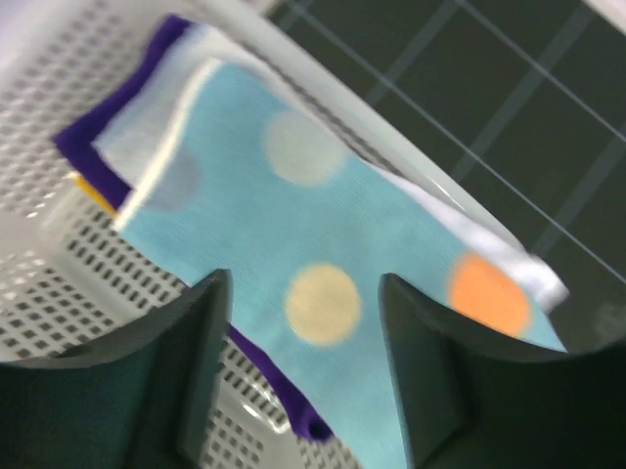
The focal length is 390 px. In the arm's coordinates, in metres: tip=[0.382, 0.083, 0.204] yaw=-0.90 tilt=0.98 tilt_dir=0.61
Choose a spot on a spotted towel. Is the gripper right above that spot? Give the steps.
Spotted towel: pixel (323, 264)
Going straight down, the gripper lands at: (296, 281)
Offset right in the picture ≈ 0.014 m
Offset up in the picture ≈ 0.009 m
Picture right, in the arm's axes = (cos(yaw), sin(yaw)) = (cos(-0.90), sin(-0.90)) = (0.622, -0.783)
Picture up, in the arm's axes = (-sin(yaw), cos(yaw)) = (0.783, 0.622)
Move = offset right × picture right + offset up × picture up = 0.014 × (0.622, -0.783) + 0.009 × (0.783, 0.622) = (0.016, -0.005) m
New position = tip + move = (0.382, 0.083) + (0.016, -0.005) = (0.398, 0.078) m
Length of the move = √(0.016² + (-0.005)²) = 0.017 m
Lined up (within 0.02 m)? 0.017 < 0.02, so yes
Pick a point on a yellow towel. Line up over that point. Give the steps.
Yellow towel: pixel (93, 191)
Going straight down, the gripper lands at: (296, 281)
Offset right in the picture ≈ -0.151 m
Offset up in the picture ≈ 0.067 m
Picture right, in the arm's axes = (cos(yaw), sin(yaw)) = (cos(-0.90), sin(-0.90)) = (0.622, -0.783)
Picture up, in the arm's axes = (-sin(yaw), cos(yaw)) = (0.783, 0.622)
Move = offset right × picture right + offset up × picture up = -0.151 × (0.622, -0.783) + 0.067 × (0.783, 0.622) = (-0.041, 0.160) m
New position = tip + move = (0.382, 0.083) + (-0.041, 0.160) = (0.341, 0.243) m
Length of the move = √((-0.041)² + 0.160²) = 0.165 m
Lined up to begin with (within 0.02 m)? 0.165 ≥ 0.02, so no
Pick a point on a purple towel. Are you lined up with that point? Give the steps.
Purple towel: pixel (78, 147)
Going straight down, the gripper lands at: (296, 281)
Offset right in the picture ≈ -0.146 m
Offset up in the picture ≈ 0.090 m
Picture right, in the arm's axes = (cos(yaw), sin(yaw)) = (cos(-0.90), sin(-0.90)) = (0.622, -0.783)
Picture up, in the arm's axes = (-sin(yaw), cos(yaw)) = (0.783, 0.622)
Move = offset right × picture right + offset up × picture up = -0.146 × (0.622, -0.783) + 0.090 × (0.783, 0.622) = (-0.020, 0.170) m
New position = tip + move = (0.382, 0.083) + (-0.020, 0.170) = (0.362, 0.253) m
Length of the move = √((-0.020)² + 0.170²) = 0.171 m
Lined up (within 0.02 m)? 0.171 ≥ 0.02, so no
